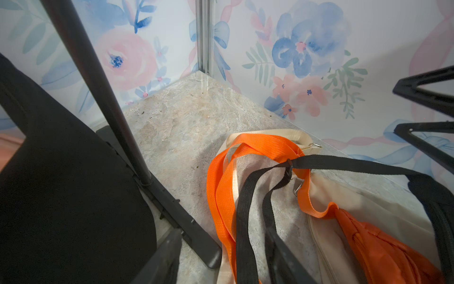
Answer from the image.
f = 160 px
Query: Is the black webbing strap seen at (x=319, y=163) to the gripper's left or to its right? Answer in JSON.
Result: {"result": "right"}
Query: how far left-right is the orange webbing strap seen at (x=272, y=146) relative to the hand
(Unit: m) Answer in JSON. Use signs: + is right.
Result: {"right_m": 0.087}
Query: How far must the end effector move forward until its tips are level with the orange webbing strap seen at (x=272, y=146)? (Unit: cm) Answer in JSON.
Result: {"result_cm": 19.3}
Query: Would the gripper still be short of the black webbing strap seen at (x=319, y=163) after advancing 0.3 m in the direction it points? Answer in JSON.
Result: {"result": false}
